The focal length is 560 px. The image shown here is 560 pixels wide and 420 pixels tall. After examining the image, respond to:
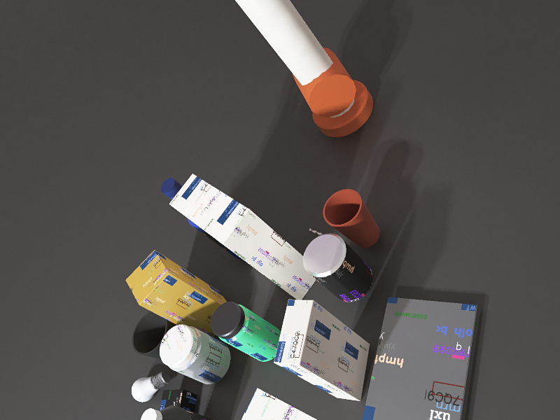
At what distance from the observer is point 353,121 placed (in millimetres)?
1081

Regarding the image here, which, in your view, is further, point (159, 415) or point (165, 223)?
point (165, 223)

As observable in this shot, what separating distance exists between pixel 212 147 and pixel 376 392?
720 mm

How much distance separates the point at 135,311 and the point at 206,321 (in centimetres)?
24.6

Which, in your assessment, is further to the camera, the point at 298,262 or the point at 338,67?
the point at 338,67

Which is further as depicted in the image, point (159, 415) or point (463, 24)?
point (463, 24)

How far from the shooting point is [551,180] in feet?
2.765

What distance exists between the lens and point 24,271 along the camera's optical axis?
1481mm

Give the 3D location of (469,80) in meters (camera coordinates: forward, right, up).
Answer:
(1.018, 0.342, 0.233)

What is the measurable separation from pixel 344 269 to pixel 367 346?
125 millimetres

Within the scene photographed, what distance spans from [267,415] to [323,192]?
0.413 m

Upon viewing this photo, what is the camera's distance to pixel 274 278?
0.910 metres

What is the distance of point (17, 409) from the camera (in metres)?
1.223

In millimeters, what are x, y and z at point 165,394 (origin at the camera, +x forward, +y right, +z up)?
(977, -198, -320)

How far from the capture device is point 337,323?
30.88 inches

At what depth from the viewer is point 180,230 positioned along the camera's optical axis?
4.043 feet

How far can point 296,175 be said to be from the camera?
1130mm
